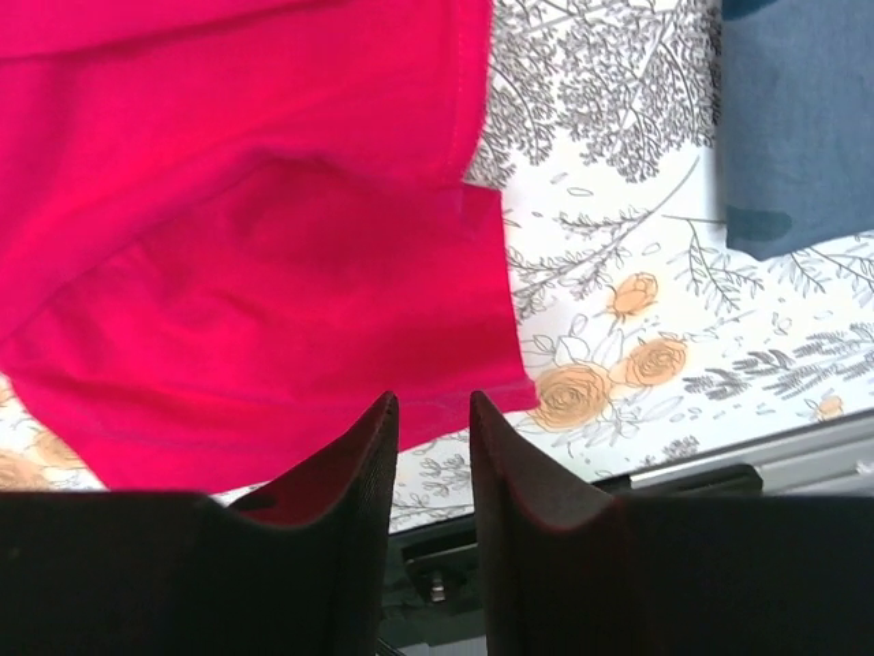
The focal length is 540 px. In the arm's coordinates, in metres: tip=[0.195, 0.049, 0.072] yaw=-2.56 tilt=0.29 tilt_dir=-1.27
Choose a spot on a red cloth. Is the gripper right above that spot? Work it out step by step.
Red cloth: pixel (247, 245)
Where the gripper would land: (420, 290)
Offset right in the picture ~ -0.060 m
Offset up in the picture ~ 0.022 m
Picture right, in the arm's axes = (cos(yaw), sin(yaw)) = (cos(-2.56), sin(-2.56)) = (-0.836, -0.549)
Picture up, in the arm's axes = (-sin(yaw), cos(yaw)) = (0.549, -0.836)
Move = offset right * picture right + offset up * picture up = -0.060 * (-0.836, -0.549) + 0.022 * (0.549, -0.836) = (0.062, 0.015) m
Goal = tip + move = (0.195, 0.049) + (0.062, 0.015) = (0.257, 0.064) m
Length of the move = sqrt(0.062**2 + 0.015**2) = 0.064 m
Lined up (within 0.02 m)? 0.064 >= 0.02, so no
